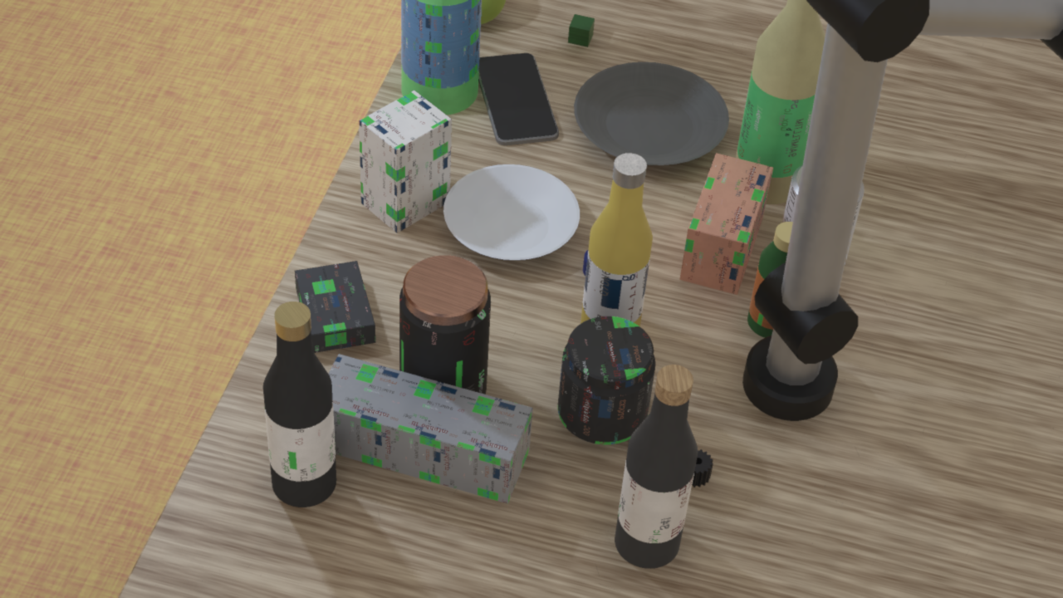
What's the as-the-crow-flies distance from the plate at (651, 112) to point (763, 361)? 0.41 m
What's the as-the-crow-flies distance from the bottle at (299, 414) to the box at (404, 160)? 0.37 m
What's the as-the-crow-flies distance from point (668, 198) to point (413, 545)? 0.53 m
